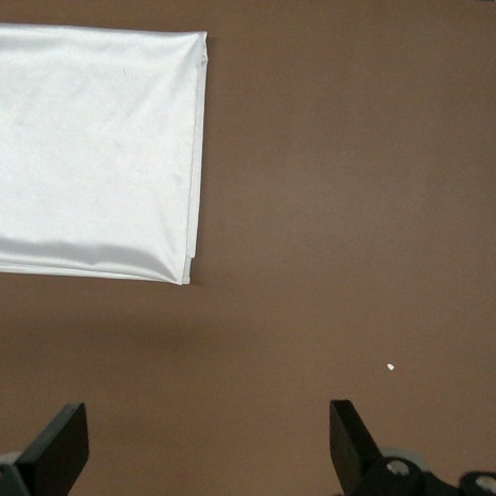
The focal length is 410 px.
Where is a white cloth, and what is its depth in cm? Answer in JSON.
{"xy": [48, 143], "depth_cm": 58.6}
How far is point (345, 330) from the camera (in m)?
0.591
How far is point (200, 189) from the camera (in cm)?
58.4
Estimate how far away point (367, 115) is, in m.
0.572
